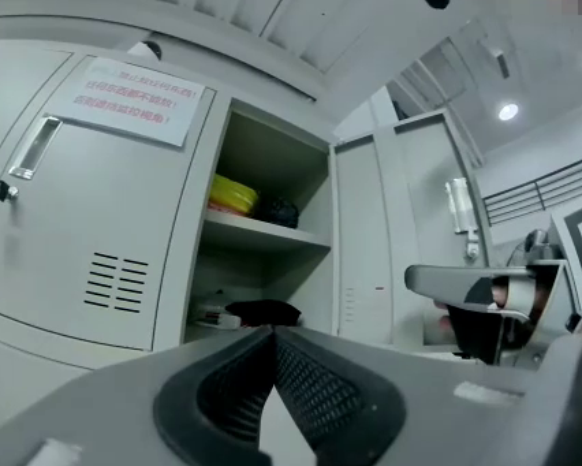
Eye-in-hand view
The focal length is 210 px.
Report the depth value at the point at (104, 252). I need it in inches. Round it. ~7 inches
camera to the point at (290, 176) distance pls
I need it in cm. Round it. ~57 centimetres
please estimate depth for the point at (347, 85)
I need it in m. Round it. ~1.04 metres
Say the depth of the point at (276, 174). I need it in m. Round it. ~0.55 metres
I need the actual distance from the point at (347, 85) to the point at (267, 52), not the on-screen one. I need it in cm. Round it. ~50 centimetres
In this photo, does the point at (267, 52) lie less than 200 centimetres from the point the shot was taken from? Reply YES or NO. YES
